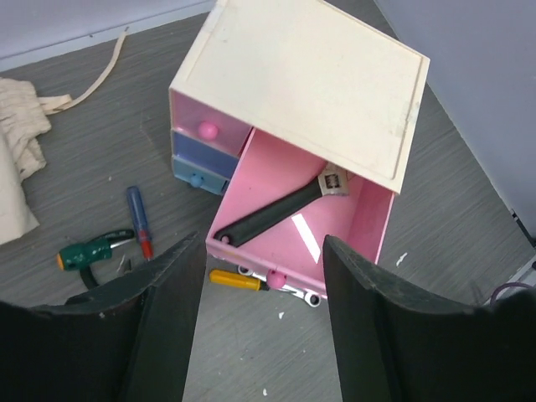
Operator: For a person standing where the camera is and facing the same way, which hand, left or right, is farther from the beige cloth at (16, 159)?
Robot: Right
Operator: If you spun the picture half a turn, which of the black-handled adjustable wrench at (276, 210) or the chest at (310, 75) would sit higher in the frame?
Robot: The black-handled adjustable wrench
